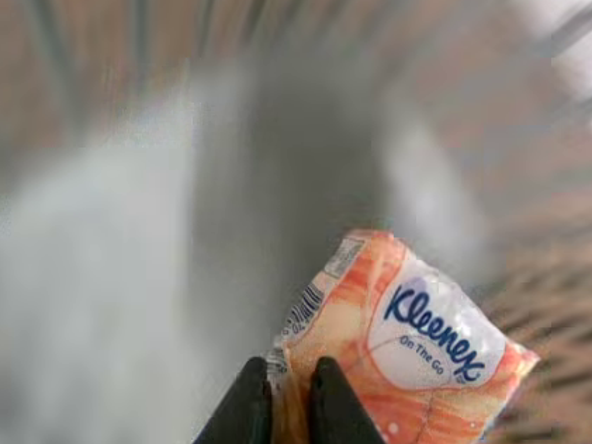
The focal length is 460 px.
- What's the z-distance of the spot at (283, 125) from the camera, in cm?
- 30.8 cm
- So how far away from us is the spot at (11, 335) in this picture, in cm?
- 22.6 cm
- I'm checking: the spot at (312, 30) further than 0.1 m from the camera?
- Yes
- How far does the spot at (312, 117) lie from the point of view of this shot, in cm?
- 31.8 cm
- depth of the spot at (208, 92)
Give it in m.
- 0.286 m
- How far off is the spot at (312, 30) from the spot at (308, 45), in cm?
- 1.3 cm
